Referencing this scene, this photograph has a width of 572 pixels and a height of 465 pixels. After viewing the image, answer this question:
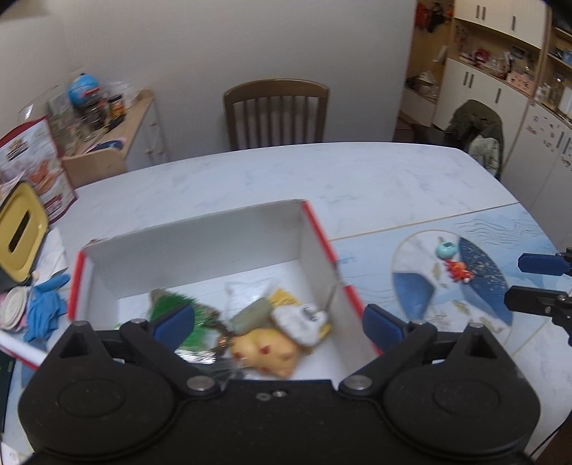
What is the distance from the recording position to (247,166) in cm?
53.1

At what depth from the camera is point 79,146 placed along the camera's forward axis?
0.61 metres

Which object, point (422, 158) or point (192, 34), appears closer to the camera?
point (422, 158)

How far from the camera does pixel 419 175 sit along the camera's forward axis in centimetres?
53.6

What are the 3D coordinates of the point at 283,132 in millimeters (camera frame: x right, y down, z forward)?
(11, -500, 1126)

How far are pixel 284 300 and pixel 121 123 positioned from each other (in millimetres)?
802

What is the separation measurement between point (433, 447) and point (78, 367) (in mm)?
92

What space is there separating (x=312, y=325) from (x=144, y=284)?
222 millimetres

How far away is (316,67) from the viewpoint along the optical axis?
1002 millimetres

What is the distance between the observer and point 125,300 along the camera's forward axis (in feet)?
1.04

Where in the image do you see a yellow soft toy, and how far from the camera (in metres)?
(264, 352), 0.239 metres

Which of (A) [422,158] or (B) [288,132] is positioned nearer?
(A) [422,158]

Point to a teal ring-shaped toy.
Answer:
(444, 250)

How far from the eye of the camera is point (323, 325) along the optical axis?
266 millimetres

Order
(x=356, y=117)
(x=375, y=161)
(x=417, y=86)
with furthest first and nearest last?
(x=417, y=86), (x=356, y=117), (x=375, y=161)

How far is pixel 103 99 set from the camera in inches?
26.83

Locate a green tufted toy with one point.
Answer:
(171, 304)

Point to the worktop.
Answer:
(321, 172)

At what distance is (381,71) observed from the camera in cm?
107.0

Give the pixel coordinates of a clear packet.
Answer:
(246, 293)

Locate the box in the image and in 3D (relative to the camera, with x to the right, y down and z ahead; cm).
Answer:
(200, 247), at (-9.4, 0.4, 30.3)

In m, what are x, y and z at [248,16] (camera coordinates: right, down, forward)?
(-0.127, -0.899, 0.765)
